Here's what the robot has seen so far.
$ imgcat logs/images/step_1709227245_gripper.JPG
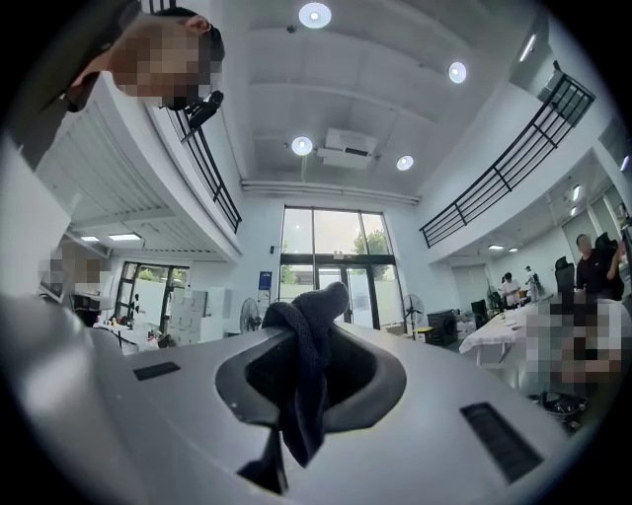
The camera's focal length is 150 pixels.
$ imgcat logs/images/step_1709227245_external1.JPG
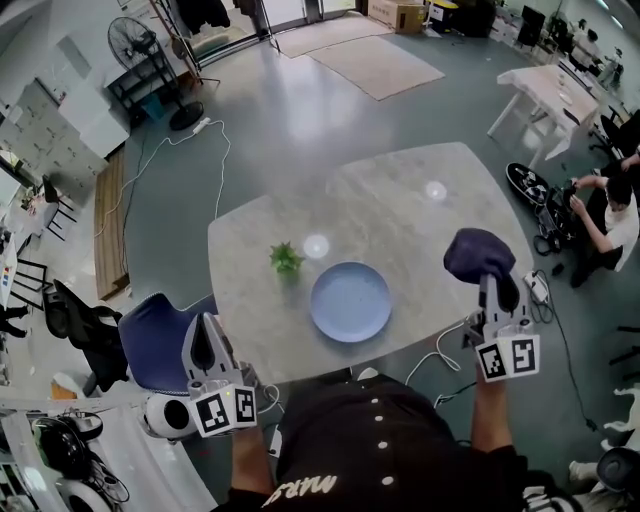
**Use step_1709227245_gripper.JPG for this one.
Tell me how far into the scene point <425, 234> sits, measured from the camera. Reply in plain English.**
The estimated depth of point <425, 234> from the camera is 4.47 m.

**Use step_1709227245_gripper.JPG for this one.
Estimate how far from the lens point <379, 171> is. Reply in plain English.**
Relative to the camera, point <379, 171> sits at a depth of 4.78 m.

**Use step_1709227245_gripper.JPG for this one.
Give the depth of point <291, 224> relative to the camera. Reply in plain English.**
Seen from the camera, point <291, 224> lies at a depth of 4.42 m.

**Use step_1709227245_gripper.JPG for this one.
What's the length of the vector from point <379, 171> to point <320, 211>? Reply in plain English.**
The distance of point <379, 171> from point <320, 211> is about 2.67 m.

